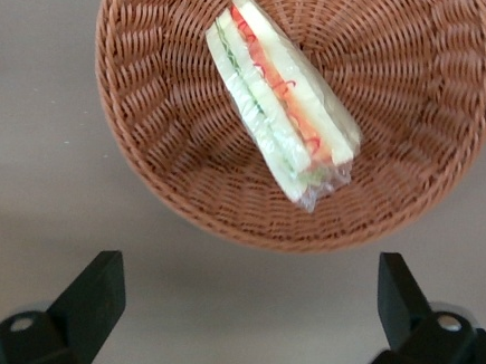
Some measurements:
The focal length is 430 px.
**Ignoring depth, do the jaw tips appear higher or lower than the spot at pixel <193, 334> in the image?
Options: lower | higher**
higher

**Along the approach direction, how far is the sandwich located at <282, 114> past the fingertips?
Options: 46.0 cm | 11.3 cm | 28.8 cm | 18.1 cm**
11.3 cm

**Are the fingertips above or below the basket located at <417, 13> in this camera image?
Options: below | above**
below

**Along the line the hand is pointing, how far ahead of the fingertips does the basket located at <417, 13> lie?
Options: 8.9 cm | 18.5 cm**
18.5 cm

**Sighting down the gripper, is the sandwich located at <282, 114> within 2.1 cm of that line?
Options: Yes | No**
No

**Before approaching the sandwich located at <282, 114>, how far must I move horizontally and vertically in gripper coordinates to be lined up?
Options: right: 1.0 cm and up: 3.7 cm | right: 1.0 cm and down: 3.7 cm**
right: 1.0 cm and up: 3.7 cm

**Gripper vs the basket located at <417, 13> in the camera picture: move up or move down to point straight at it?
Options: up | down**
up

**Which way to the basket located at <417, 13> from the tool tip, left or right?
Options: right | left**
right

